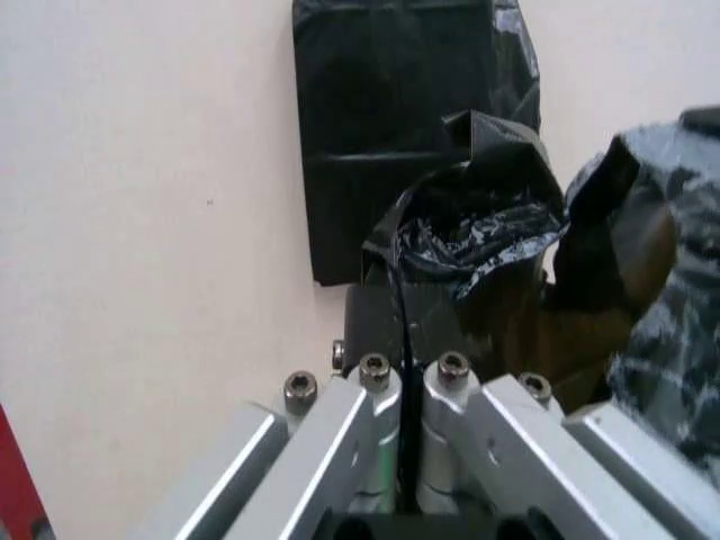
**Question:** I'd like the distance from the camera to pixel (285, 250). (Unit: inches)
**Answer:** 18.1 in, roughly.

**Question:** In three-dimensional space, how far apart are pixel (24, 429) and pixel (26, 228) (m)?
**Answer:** Best guess: 0.203 m.

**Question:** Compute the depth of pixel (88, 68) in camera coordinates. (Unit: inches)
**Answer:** Estimated at 13.9 in.

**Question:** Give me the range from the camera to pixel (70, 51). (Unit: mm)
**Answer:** 344 mm, roughly.

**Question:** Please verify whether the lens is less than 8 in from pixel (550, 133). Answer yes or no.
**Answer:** no

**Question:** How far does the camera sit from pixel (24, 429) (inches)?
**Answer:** 17.7 in from the camera.

